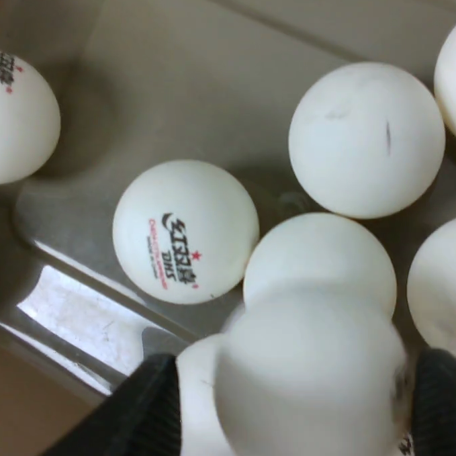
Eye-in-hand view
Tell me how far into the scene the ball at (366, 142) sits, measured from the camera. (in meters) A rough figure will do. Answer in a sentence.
The range from the camera to the ball at (366, 142) is 0.13 m.
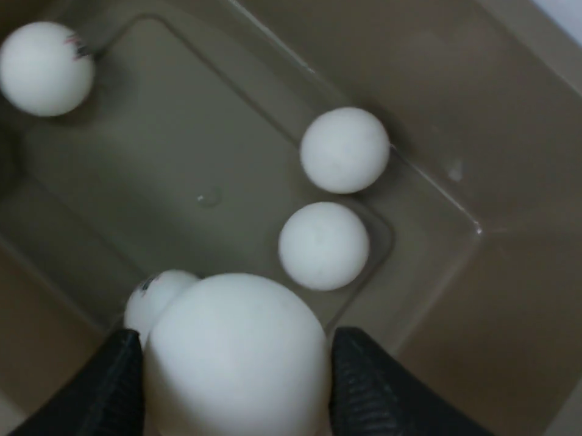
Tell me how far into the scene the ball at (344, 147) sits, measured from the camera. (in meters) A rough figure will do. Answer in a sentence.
The range from the camera to the ball at (344, 147) is 0.24 m.
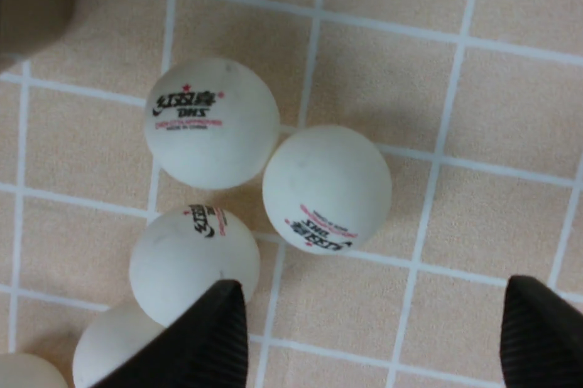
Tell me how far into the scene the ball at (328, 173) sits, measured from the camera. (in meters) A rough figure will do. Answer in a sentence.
The range from the camera to the ball at (328, 173) is 0.16 m.
